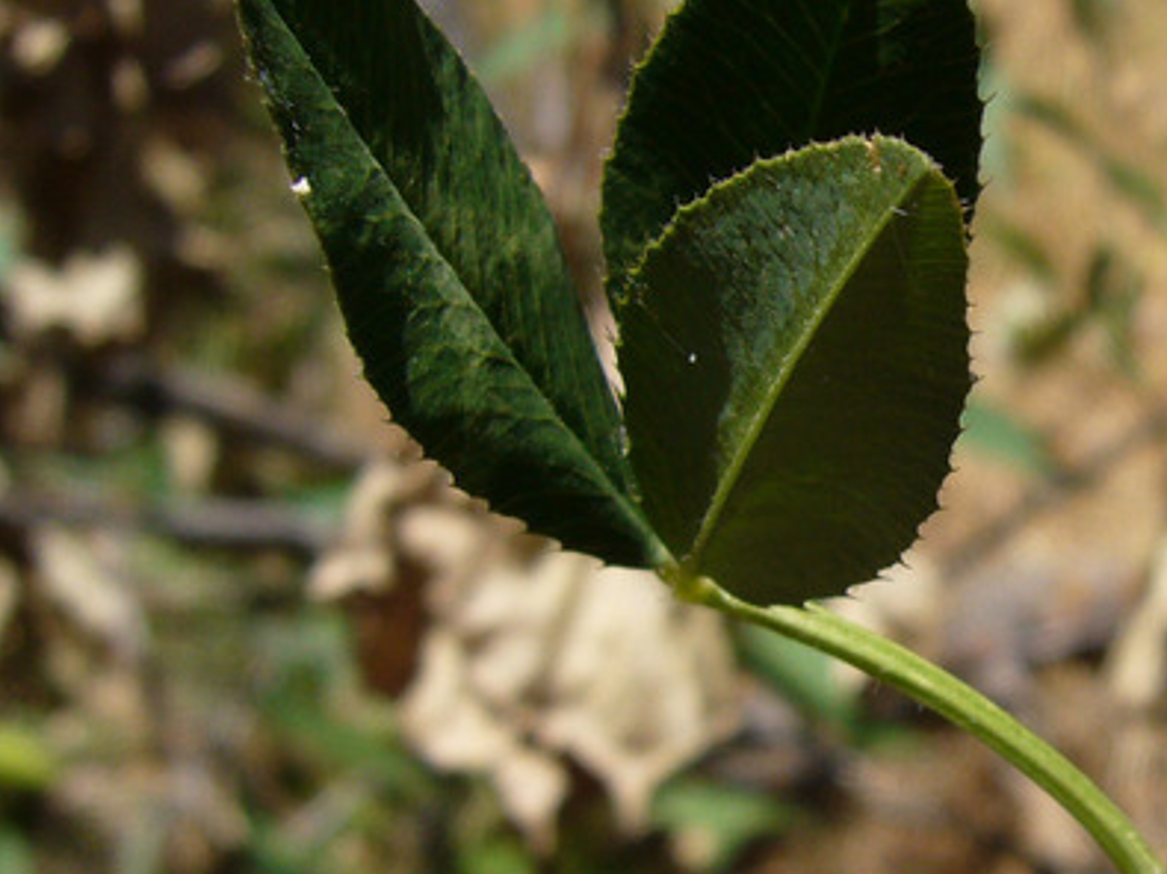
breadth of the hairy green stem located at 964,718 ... 1mm.
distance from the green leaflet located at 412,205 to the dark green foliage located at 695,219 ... 8mm.
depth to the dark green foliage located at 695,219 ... 74mm.
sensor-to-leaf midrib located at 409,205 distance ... 76mm.
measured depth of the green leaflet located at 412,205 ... 76mm.
